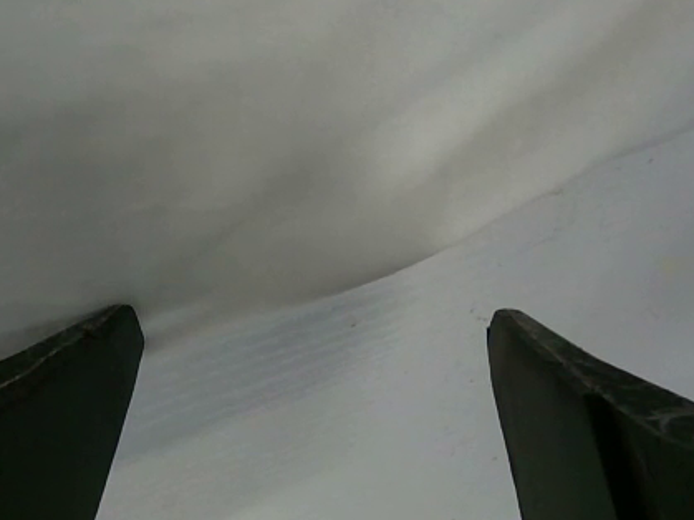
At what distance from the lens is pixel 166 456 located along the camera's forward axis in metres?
0.18

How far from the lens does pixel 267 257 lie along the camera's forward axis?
0.517ft

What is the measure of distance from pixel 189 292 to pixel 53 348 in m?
0.04

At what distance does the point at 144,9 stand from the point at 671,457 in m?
0.11

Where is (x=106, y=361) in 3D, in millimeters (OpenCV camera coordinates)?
(-49, 21, 132)

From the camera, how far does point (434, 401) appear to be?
0.23 metres

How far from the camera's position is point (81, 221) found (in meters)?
0.13

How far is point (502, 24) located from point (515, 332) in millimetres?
74

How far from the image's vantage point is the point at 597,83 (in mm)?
178

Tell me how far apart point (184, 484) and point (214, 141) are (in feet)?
0.35

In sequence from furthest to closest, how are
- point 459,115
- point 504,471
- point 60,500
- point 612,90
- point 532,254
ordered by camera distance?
point 504,471 → point 532,254 → point 612,90 → point 459,115 → point 60,500

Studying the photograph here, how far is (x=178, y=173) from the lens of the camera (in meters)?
0.13

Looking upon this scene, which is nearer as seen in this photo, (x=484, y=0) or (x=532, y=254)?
(x=484, y=0)

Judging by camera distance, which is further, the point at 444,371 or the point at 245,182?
the point at 444,371

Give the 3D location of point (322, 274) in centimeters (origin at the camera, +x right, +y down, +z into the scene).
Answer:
(-0.6, 0.4, 16.9)

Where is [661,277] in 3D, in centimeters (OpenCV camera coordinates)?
(12.3, 0.7, 25.6)

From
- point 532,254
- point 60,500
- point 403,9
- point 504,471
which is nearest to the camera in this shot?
point 60,500

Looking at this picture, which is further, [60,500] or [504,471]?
[504,471]

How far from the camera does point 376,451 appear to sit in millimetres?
228

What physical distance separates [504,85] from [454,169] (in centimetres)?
2.4

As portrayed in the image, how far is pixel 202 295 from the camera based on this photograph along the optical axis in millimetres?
155

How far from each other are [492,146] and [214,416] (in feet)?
0.35

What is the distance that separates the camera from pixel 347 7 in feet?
0.43
